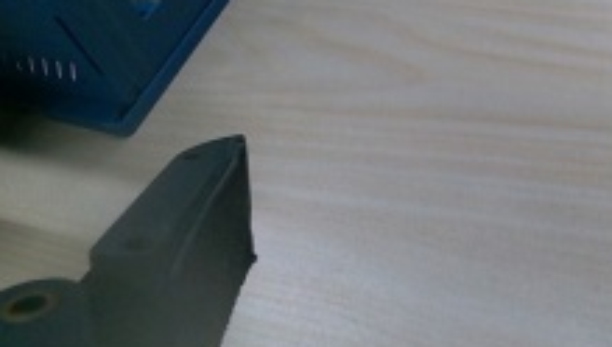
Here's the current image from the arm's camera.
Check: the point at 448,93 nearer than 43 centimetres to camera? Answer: yep
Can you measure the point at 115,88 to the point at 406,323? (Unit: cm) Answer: Estimated: 12.5 centimetres.
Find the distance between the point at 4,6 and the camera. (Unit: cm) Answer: Estimated at 20.2 centimetres.
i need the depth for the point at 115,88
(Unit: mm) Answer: Depth: 211 millimetres.
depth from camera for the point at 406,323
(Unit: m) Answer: 0.150 metres from the camera.
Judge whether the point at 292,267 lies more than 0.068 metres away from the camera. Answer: yep
